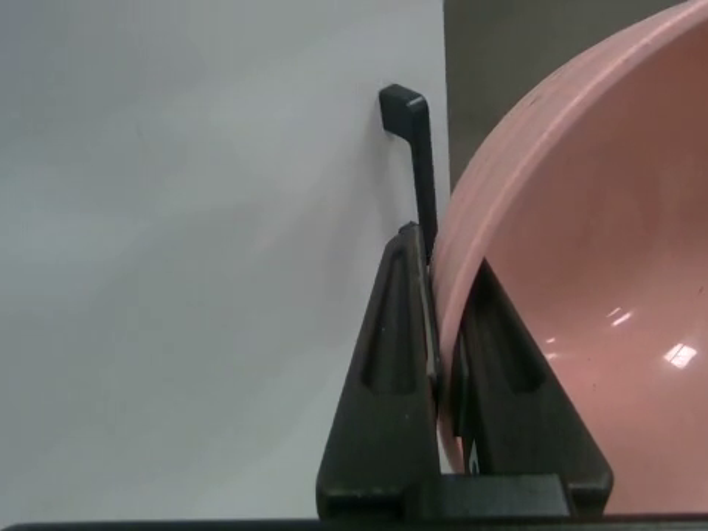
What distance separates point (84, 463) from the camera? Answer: 8.7 inches from the camera.
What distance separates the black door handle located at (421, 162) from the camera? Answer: 9.3 inches from the camera.
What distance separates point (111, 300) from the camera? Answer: 7.5 inches from the camera.
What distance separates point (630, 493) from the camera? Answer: 5.4 inches from the camera.
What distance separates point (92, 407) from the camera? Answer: 8.2 inches from the camera.
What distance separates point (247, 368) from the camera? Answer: 10.0 inches from the camera.
